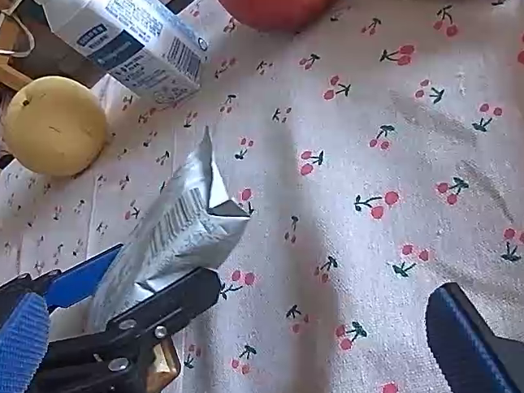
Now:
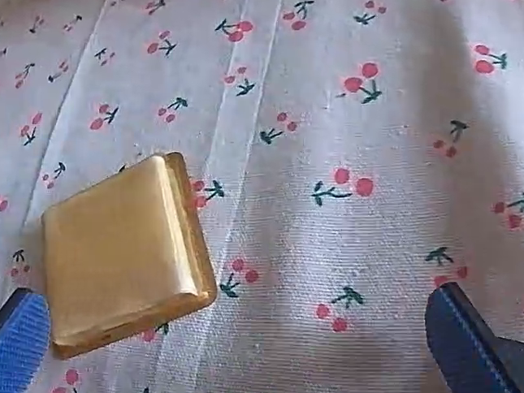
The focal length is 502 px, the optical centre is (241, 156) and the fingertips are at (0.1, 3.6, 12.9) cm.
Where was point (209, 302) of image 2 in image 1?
[178, 374]
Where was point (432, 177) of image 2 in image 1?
[284, 259]
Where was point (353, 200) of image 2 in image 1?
[244, 289]
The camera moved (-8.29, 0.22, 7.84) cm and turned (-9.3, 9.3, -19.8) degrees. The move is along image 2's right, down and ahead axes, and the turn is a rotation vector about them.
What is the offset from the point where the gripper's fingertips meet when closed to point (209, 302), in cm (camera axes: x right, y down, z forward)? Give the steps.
Same point in image 1: (178, 374)
Lens distortion: too large to triangulate
Depth by eye ~ 14.5 cm
Right of the camera ~ -1.0 cm
Down from the camera ~ 4.4 cm
From the fingertips = (right, down, depth) - fingertips = (-1.0, 4.4, 14.5) - (0.1, 3.6, 12.9) = (-1.1, 0.8, 1.6) cm
Would the fingertips close on that exact spot? maybe
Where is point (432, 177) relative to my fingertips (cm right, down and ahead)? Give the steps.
Same point in image 1: (284, 259)
Lens distortion: small
Corrected for the turn = (284, 259) rotated by (9.3, -9.3, 19.8) degrees = (181, 172)
Disparity in x = 181 - 432 = -251 px
Pixels from centre = 181 - 241 = -60 px
Depth = (focal length * move right - pixels from centre * move ahead) / disparity = (502 * (-8.29) - (-60) * 7.84) / (-251) = (-4161.58 - (-470.4)) / (-251) = -3691.18 / (-251) = 14.7 cm
Right of the camera ~ 5.9 cm
Down from the camera ~ 0.7 cm
From the fingertips = (right, down, depth) - fingertips = (5.9, 0.7, 14.7) - (0.1, 3.6, 12.9) = (5.8, -2.9, 1.8) cm
Would the fingertips close on that exact spot? no
